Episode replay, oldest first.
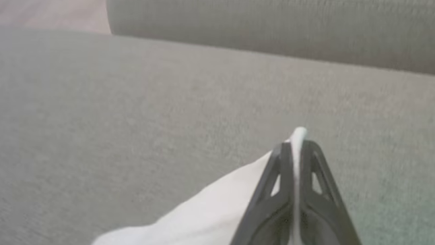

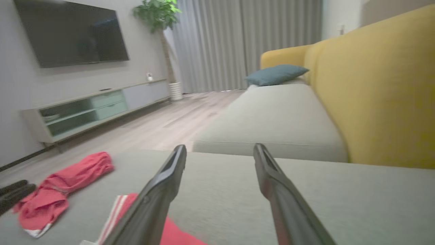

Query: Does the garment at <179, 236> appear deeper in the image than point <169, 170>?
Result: yes
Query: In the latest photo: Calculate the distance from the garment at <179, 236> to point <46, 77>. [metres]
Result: about 2.636 meters
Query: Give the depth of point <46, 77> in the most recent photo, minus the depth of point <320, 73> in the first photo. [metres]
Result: 1.618 meters
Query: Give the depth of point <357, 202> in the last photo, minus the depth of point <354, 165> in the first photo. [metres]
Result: 0.094 meters
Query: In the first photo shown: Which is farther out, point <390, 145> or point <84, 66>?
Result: point <84, 66>
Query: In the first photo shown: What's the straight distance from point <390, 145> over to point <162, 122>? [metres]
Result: about 0.140 meters
